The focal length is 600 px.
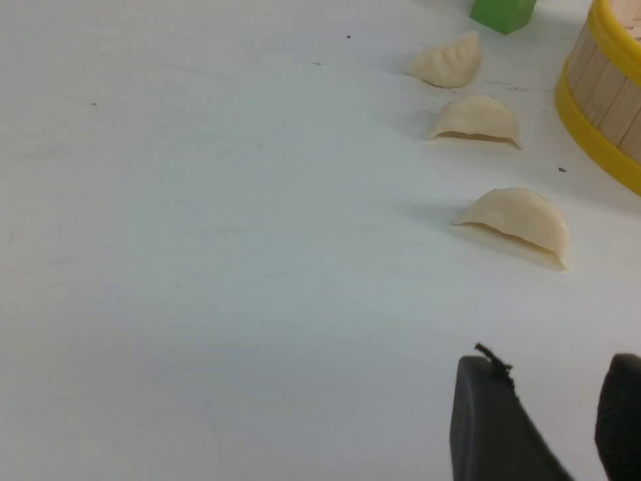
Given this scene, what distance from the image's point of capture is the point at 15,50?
0.36m

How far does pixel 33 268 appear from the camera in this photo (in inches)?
9.81

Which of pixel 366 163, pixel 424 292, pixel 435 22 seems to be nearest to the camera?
pixel 424 292

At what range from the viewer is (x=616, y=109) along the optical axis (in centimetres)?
34.1

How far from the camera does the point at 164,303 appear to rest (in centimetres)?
24.5

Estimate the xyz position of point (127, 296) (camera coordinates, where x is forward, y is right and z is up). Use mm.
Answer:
(245, -78, -23)

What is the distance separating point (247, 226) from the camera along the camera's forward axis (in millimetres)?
283

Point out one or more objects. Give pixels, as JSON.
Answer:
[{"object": "cube", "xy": [504, 13]}]

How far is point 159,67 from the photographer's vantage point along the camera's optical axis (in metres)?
0.37

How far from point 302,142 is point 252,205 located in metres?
0.06

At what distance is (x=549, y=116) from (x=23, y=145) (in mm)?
310

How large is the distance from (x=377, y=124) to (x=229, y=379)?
192mm

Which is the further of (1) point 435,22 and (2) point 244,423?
(1) point 435,22

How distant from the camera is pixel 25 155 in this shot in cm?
29.8

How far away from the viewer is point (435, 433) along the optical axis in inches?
8.65

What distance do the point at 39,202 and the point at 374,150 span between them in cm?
17.3

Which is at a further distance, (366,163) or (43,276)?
(366,163)

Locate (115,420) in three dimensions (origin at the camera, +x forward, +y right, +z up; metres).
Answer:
(0.207, -0.070, -0.062)
